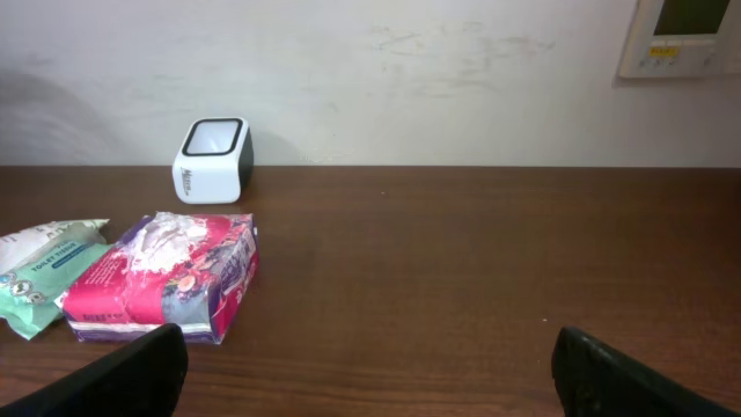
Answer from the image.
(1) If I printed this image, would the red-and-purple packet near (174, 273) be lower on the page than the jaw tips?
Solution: no
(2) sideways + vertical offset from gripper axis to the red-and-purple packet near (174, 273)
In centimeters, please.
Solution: left: 15.4, down: 10.0
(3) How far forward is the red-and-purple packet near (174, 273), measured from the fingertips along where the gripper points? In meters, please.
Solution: 0.175
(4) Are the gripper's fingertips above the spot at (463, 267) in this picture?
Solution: no
